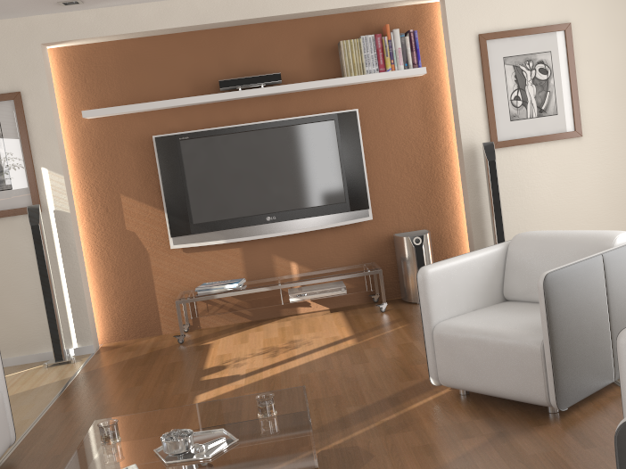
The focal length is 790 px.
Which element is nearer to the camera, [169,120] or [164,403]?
[164,403]

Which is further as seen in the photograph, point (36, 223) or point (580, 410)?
point (36, 223)

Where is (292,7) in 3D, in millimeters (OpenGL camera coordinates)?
(-148, 1693, -5897)

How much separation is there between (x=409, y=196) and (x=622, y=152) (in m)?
1.73

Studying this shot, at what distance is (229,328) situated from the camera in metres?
6.22

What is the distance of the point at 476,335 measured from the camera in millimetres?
3636

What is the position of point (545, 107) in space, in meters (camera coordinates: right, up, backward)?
(1.81, 0.99, -6.08)

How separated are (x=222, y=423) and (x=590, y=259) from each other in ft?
5.78

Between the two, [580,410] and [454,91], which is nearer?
[580,410]

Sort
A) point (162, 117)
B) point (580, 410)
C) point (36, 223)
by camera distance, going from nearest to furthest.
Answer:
point (580, 410)
point (36, 223)
point (162, 117)

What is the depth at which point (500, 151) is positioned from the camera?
20.0ft

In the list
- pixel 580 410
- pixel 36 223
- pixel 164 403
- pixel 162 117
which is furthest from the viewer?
pixel 162 117

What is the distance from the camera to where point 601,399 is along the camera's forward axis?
3.56 m

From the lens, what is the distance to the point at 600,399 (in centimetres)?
356

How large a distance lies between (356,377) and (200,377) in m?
1.06

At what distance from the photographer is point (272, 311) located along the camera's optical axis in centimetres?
638

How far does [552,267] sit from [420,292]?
698mm

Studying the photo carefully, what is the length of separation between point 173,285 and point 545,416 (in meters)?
3.58

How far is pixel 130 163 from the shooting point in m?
6.19

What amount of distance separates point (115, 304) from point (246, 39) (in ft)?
7.57

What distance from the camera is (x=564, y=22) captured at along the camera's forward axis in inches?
237

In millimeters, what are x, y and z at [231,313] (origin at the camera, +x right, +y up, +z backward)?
(-648, -629, -6362)

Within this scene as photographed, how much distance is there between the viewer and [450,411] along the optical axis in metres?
3.71
